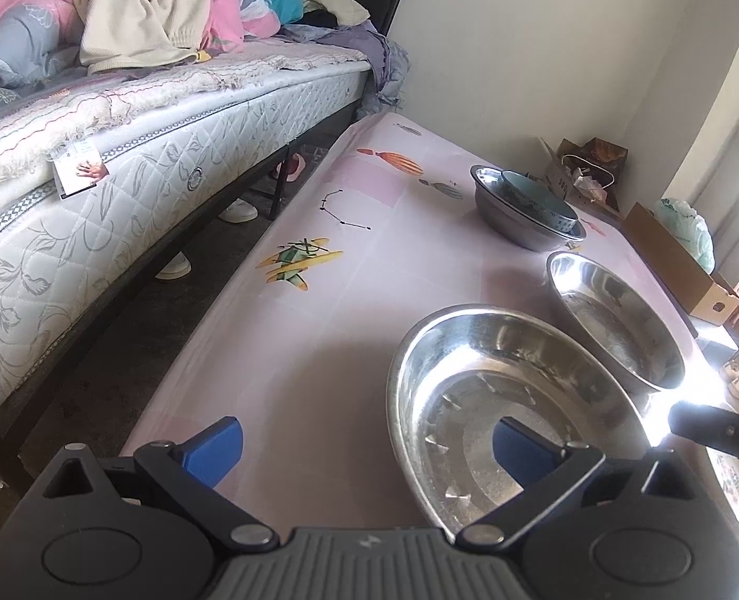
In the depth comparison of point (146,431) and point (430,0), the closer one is point (146,431).
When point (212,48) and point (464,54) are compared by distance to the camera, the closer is point (212,48).
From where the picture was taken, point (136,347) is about 0.730 metres away.
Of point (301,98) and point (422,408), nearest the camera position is point (422,408).
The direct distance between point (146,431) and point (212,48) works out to 0.933 metres.
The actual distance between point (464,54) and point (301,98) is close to 1.174 metres.
